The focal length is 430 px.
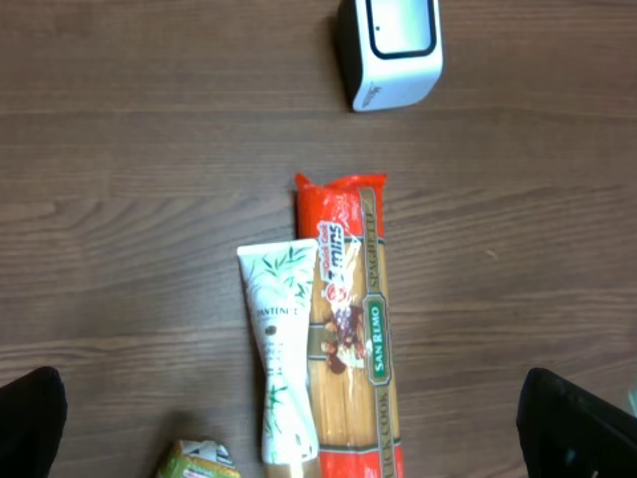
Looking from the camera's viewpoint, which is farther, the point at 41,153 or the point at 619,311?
the point at 619,311

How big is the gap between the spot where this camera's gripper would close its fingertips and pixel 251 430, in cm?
32.1

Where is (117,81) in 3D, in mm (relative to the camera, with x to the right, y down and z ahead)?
(-199, -156, 410)

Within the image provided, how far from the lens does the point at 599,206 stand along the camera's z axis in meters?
0.54

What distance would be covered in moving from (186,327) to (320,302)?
12.4 cm

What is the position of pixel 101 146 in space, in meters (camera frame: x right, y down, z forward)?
(-0.206, -0.088, 0.393)

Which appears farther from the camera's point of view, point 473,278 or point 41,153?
point 473,278

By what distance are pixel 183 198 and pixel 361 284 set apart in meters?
0.19

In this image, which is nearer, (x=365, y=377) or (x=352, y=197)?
(x=365, y=377)

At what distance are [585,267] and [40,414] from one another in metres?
0.57

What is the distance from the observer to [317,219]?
1.314ft

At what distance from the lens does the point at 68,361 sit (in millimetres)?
350

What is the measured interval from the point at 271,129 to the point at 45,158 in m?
0.22

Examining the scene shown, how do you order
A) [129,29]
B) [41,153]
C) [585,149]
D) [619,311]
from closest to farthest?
[41,153] < [129,29] < [619,311] < [585,149]

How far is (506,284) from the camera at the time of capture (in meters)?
0.48

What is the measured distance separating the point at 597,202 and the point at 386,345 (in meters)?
0.34

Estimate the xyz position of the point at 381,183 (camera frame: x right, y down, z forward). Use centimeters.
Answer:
(6.1, -5.4, 43.3)

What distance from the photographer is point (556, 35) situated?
582 millimetres

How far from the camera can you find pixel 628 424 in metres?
0.07

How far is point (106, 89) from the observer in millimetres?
405

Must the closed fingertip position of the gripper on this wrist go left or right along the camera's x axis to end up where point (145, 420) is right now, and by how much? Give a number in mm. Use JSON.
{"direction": "left", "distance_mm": 141}

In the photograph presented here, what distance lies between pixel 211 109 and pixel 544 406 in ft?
1.35

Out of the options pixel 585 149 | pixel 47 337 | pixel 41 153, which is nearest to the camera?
pixel 47 337

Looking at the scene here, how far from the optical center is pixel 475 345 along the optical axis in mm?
460

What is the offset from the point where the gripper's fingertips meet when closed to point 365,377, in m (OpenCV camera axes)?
(0.049, 0.087, 0.286)

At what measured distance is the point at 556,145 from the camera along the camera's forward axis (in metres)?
0.54

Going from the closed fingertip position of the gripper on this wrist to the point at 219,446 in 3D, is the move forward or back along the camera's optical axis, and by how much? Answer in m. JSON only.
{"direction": "forward", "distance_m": 0.256}
